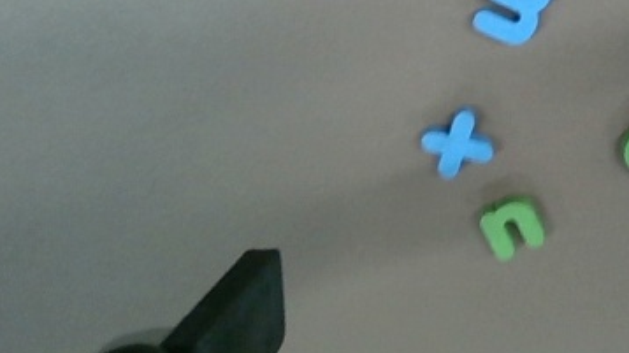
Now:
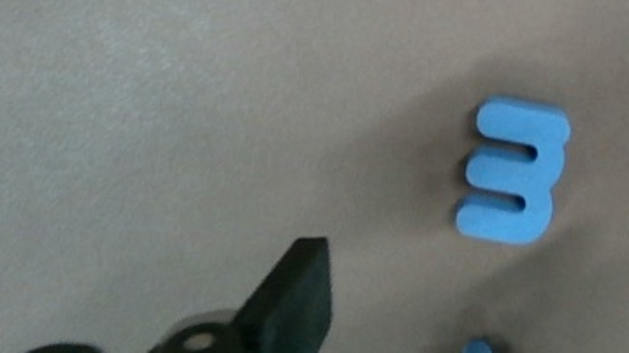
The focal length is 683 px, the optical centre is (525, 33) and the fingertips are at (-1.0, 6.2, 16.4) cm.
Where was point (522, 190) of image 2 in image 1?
[520, 8]
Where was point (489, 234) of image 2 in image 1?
[492, 32]
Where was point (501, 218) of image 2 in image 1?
[502, 24]
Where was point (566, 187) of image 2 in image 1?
[550, 12]
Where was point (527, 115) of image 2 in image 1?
out of view
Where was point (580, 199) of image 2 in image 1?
[555, 25]
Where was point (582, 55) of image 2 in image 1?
out of view
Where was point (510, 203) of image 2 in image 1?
[510, 15]
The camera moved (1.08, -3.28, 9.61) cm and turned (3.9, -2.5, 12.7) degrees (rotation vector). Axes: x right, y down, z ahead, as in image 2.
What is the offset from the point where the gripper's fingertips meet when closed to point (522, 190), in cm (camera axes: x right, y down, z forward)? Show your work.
In image 1: (520, 8)
Lens distortion: small
With the camera's turn undone = (520, 8) rotated by (-3.9, 2.5, -12.7) degrees = (549, 53)
Shift in y = 53 - 190 = -137 px
Pixels from centre = 53 - 33 = 20 px
Depth = (focal length · move down - pixels from centre · move ahead) / shift = (683 · (-3.28) - 20 · 9.61) / (-137) = (-2240.24 - 192.2) / (-137) = -2432.44 / (-137) = 17.8 cm
Right of the camera = (x - centre x) · depth / focal length = (522 - 525) · 17.8 / 683 = -0.1 cm
Down from the camera = (y - centre y) · depth / focal length = (190 - 33) · 17.8 / 683 = 4.1 cm
From the fingertips = (right, down, depth) - fingertips = (-0.1, 4.1, 17.8) - (-1.0, 6.2, 16.4) = (0.9, -2.1, 1.4) cm
Is that point where the fingertips would close? no
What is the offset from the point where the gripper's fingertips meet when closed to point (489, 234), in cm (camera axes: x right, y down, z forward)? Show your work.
In image 1: (492, 32)
Lens distortion: small
With the camera's turn undone = (492, 32) rotated by (-3.9, 2.5, -12.7) degrees = (527, 82)
Shift in y = 82 - 234 = -152 px
Pixels from centre = 82 - 33 = 49 px
Depth = (focal length · move down - pixels from centre · move ahead) / shift = (683 · (-3.28) - 49 · 9.61) / (-152) = (-2240.24 - 470.89) / (-152) = -2711.13 / (-152) = 17.8 cm
Right of the camera = (x - centre x) · depth / focal length = (489 - 525) · 17.8 / 683 = -0.9 cm
Down from the camera = (y - centre y) · depth / focal length = (234 - 33) · 17.8 / 683 = 5.2 cm
From the fingertips = (right, down, depth) - fingertips = (-0.9, 5.2, 17.8) - (-1.0, 6.2, 16.4) = (0.1, -1.0, 1.4) cm
Is that point where the fingertips would close? maybe
